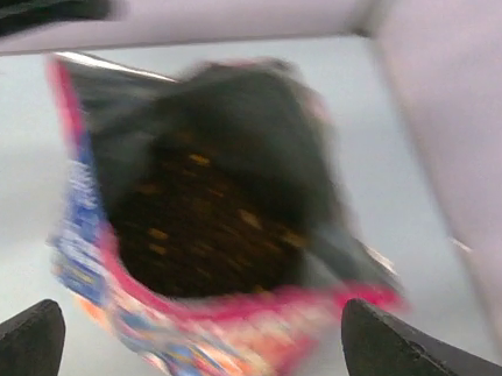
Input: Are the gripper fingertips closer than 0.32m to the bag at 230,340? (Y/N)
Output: Y.
